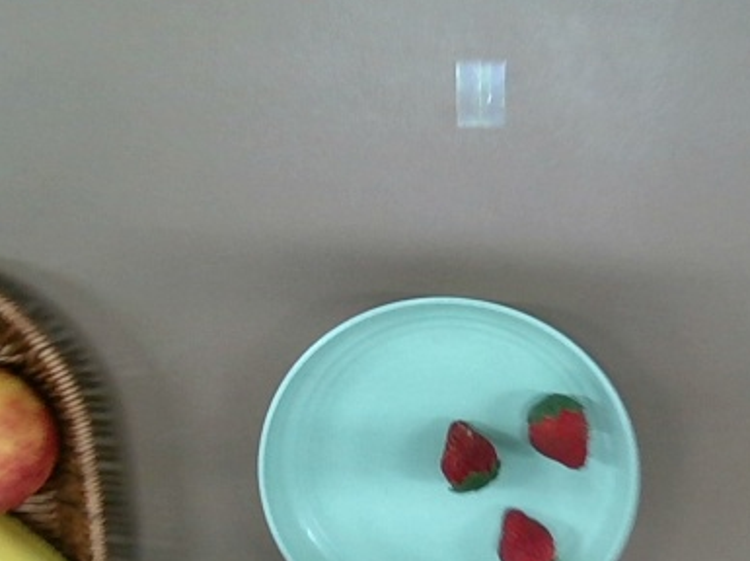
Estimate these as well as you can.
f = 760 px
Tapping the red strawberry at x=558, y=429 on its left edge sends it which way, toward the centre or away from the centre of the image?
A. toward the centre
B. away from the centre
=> B
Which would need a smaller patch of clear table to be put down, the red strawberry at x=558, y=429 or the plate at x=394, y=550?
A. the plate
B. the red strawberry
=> B
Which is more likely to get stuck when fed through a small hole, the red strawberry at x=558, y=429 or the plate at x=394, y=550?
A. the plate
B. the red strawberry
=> A
